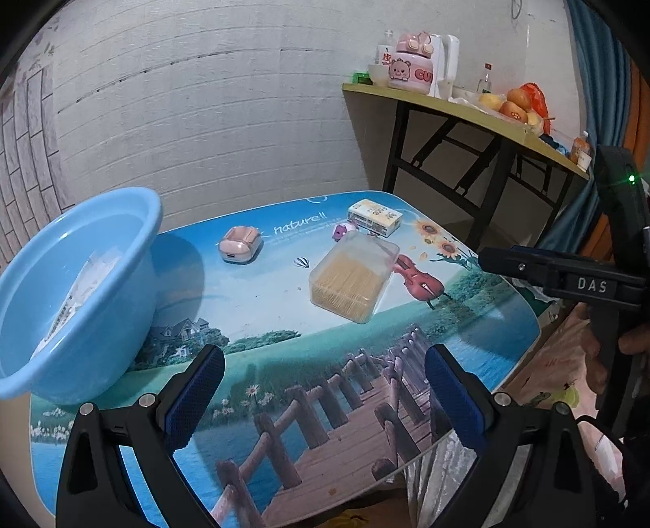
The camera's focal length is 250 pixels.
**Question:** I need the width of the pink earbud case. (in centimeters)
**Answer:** 5 cm

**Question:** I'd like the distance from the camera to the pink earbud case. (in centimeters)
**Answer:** 25 cm

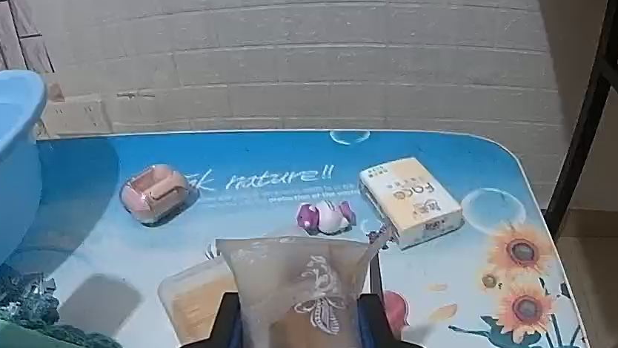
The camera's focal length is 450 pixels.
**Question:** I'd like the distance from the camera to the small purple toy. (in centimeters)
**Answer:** 29 cm

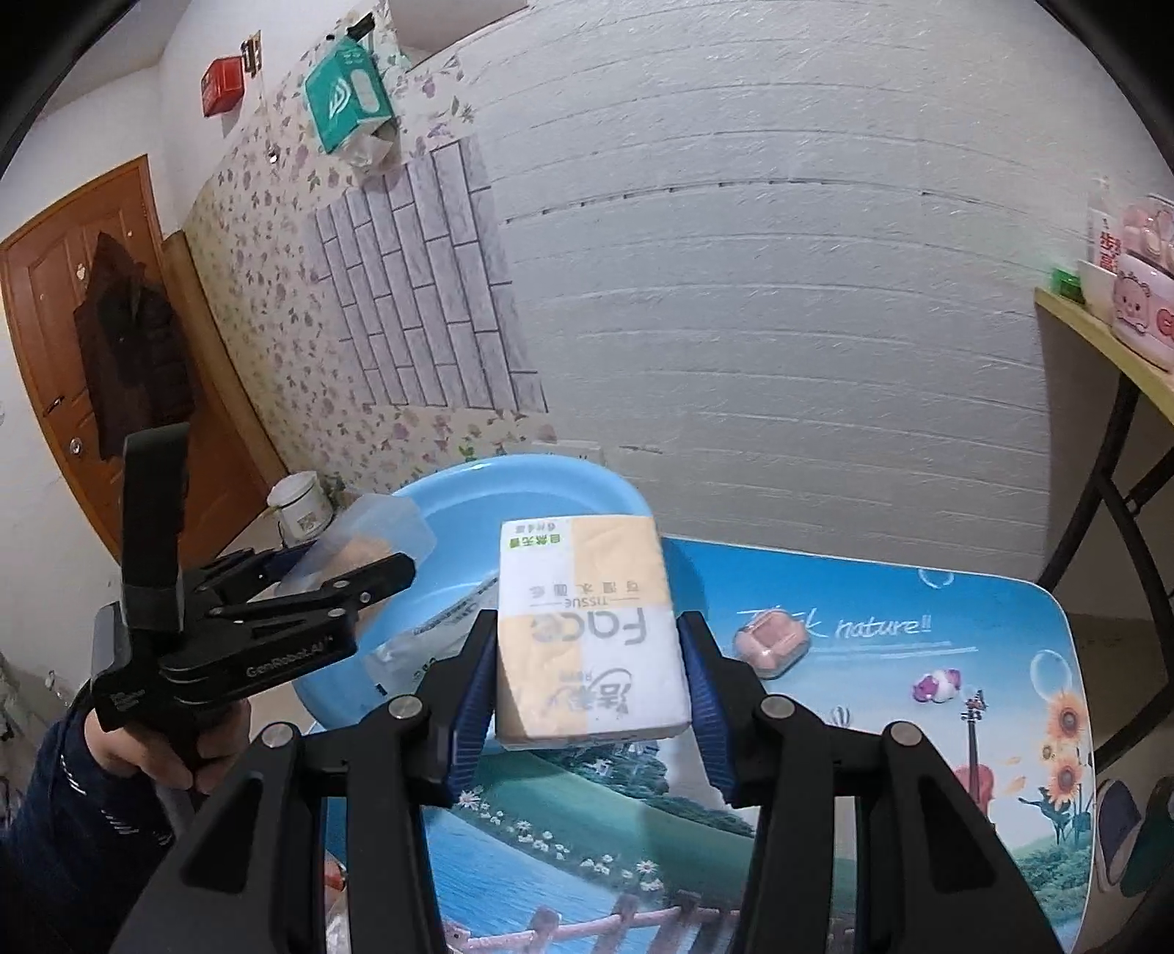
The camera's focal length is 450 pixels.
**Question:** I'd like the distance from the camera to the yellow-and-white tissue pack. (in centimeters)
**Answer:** 11 cm

